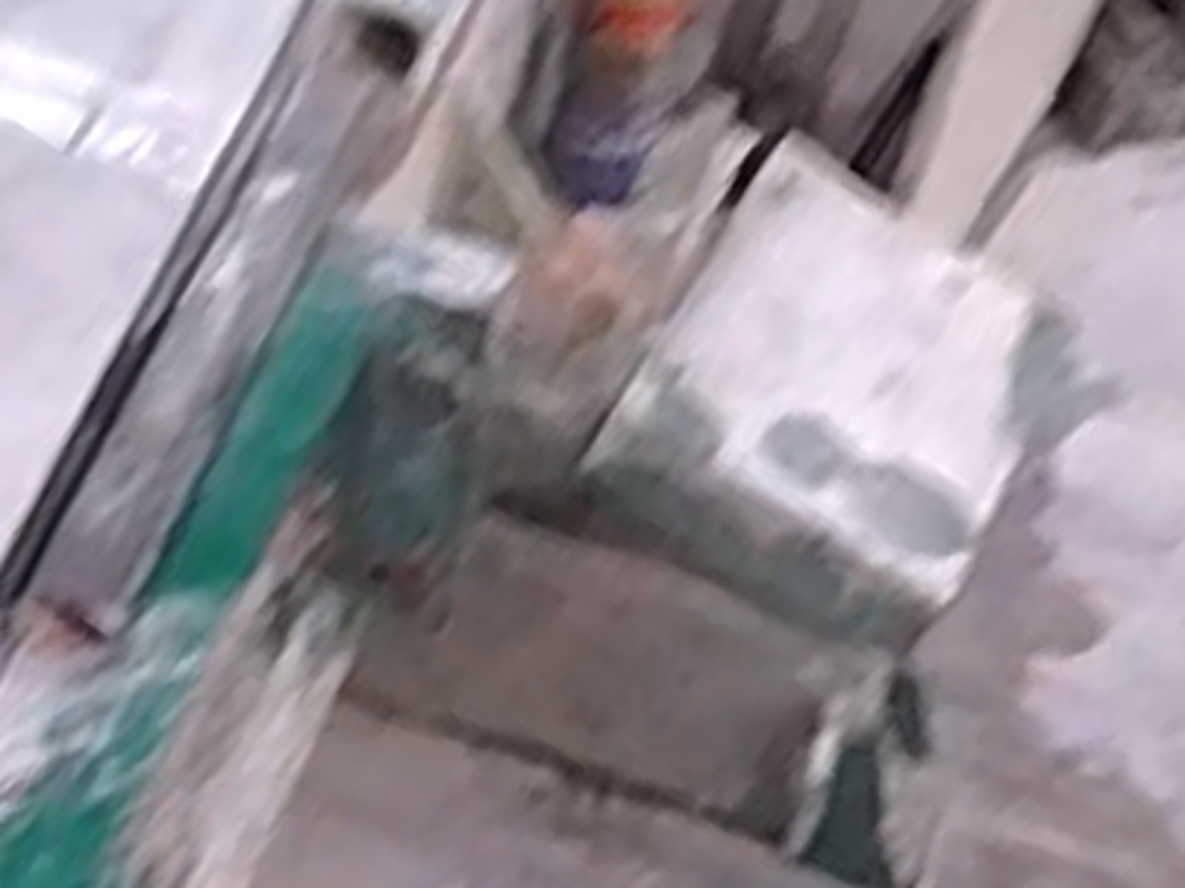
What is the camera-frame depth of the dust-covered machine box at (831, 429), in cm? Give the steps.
Opposite edges: (938, 238), (731, 589)
Physical size across the line of sight ≈ 24.2 cm
Apparent size = √((938 − 731)² + (589 − 238)²) = 407 px
Focal length ≈ 2090 px
Distance = focal length × physical size ÷ apparent size = 2090 × 24.2 ÷ 407 = 124.3 cm
